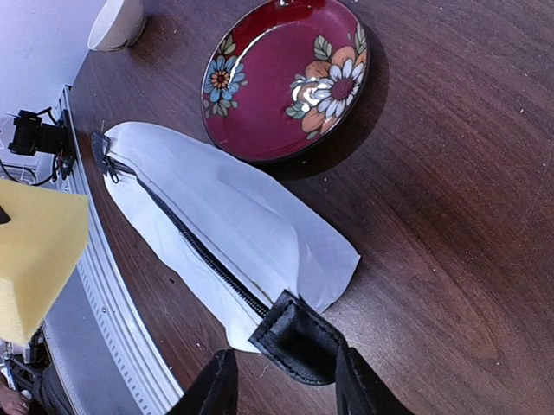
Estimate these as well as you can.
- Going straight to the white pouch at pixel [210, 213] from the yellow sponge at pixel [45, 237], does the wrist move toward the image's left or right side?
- Right.
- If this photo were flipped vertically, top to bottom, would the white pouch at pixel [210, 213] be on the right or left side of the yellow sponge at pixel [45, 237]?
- Right.
